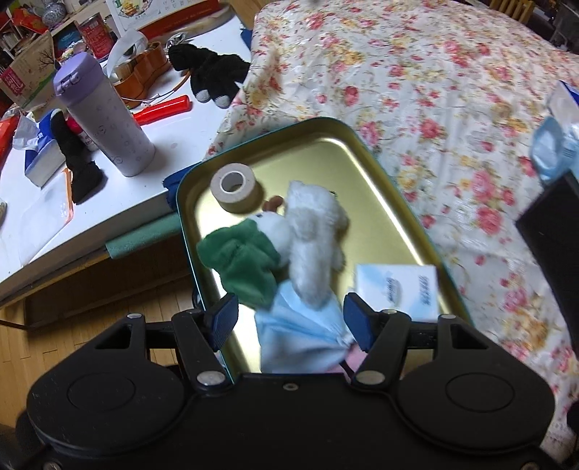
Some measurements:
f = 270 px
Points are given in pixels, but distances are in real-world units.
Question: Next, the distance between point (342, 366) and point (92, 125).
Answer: 345 millimeters

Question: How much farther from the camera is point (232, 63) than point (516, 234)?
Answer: 192 millimeters

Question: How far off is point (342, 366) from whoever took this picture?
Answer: 187 millimeters

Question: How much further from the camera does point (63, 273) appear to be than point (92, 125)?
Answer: 117 millimeters

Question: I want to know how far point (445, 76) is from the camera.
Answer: 234 millimeters

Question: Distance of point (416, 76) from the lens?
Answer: 242 millimeters

